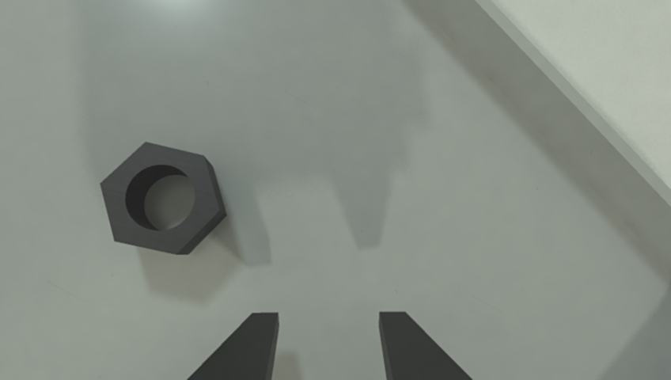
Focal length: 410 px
Operator: How distant is pixel column 631, row 266 from the gripper fingertips (inches)? Don't use digits.
Robot: four inches
Operator: How distant is pixel column 482, row 246 from the gripper fingertips (inches)? Don't use digits.
Robot: two inches
Operator: How far does the hand need to go straight ahead to be even with the tray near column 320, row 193 (inches)? Don't use digits.
Robot: one inch
Operator: What's the sideways correction so the jaws line up with the nut (inches)? Don't use digits.
Robot: left by two inches
